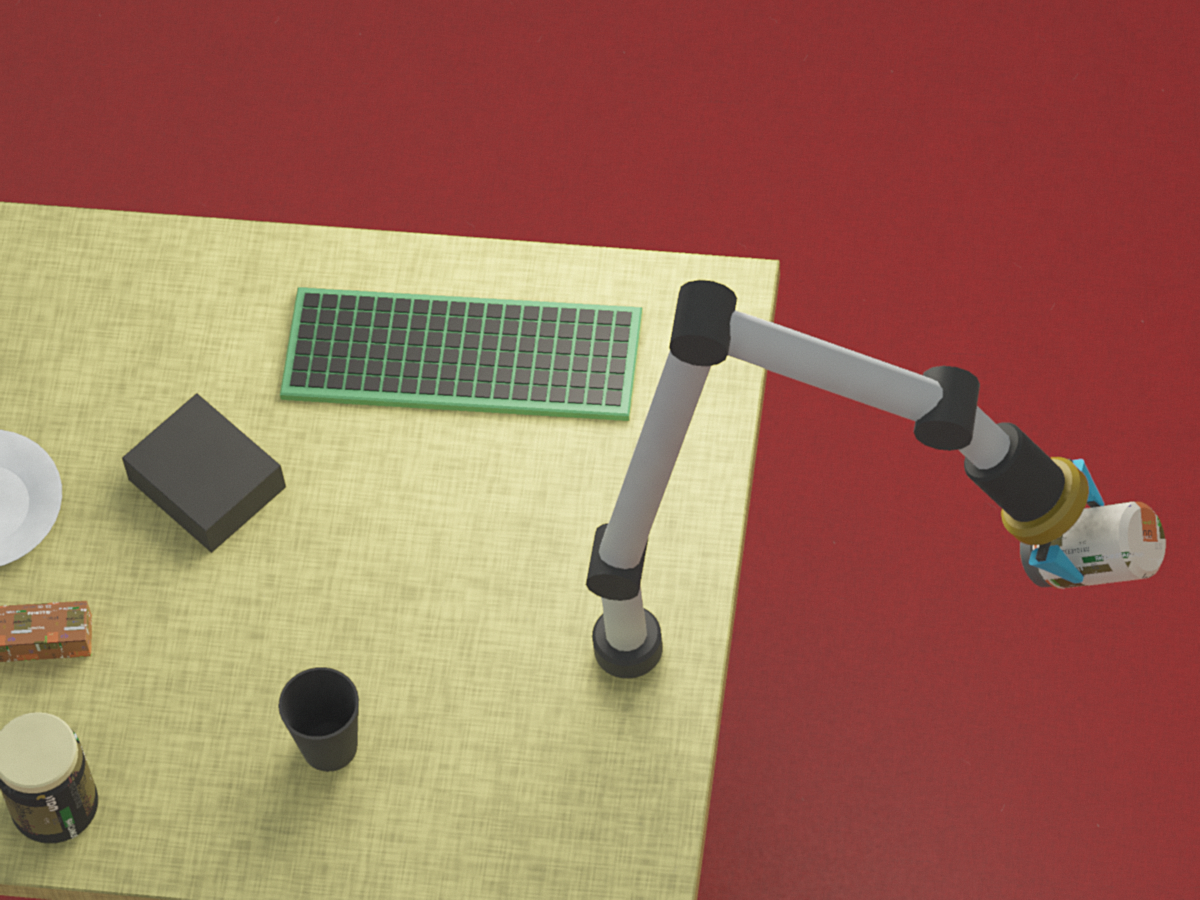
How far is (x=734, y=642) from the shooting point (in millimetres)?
5611

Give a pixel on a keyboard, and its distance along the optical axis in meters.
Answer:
[462, 353], 4.873 meters

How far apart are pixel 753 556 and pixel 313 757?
3.762ft

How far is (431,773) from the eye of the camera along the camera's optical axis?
15.274 ft

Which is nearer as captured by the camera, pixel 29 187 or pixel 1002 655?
pixel 1002 655

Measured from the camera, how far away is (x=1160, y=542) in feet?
14.290

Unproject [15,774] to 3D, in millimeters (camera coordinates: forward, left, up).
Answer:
(4546, 555, -308)

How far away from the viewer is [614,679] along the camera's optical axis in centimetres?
469.4

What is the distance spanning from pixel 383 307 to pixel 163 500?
312 mm

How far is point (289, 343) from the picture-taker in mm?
4897

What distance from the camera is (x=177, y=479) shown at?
478.7 centimetres

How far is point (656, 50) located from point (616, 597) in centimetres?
162.0

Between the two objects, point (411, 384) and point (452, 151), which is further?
point (452, 151)

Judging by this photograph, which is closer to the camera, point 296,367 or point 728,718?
point 296,367

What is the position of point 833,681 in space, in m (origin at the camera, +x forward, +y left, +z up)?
(5.577, -0.272, -0.270)

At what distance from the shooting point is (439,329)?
4890 mm

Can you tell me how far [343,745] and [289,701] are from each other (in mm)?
68

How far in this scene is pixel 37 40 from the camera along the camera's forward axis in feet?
20.055
